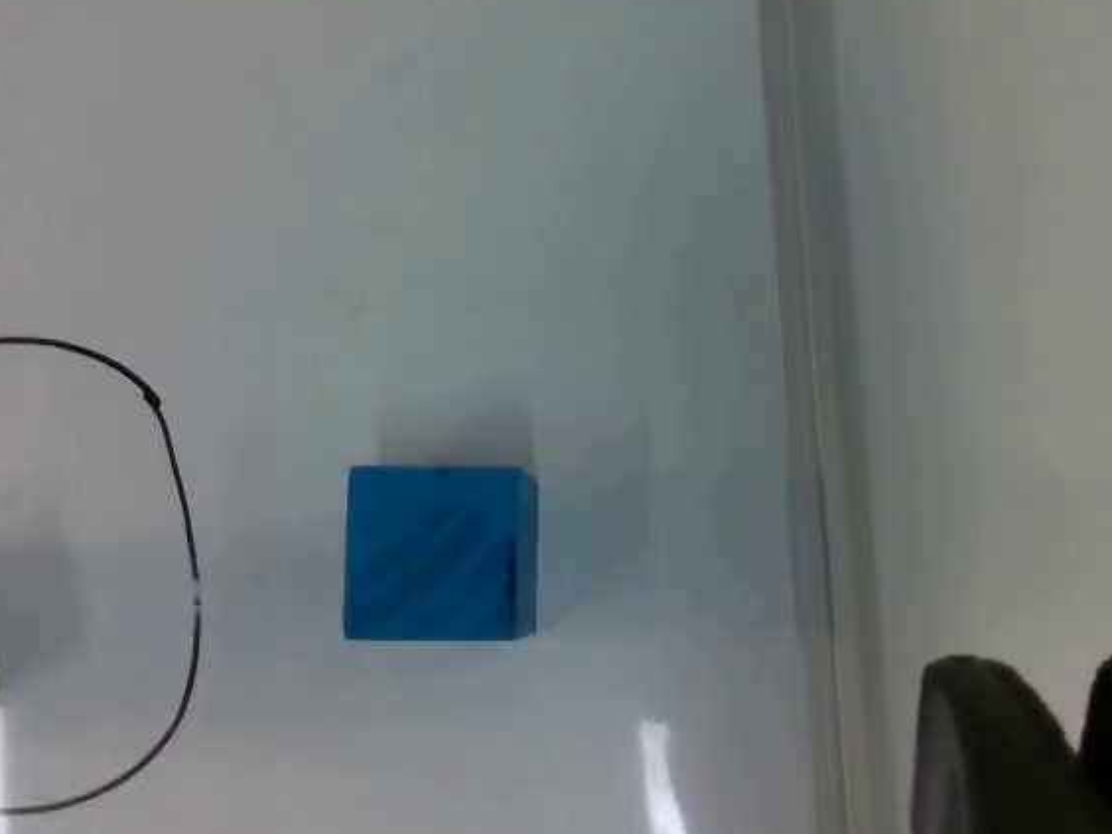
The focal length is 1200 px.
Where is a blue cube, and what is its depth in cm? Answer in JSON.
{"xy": [440, 537], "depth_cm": 33.6}
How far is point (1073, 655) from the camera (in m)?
0.375
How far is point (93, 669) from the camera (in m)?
0.393
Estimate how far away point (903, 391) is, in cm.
39.2
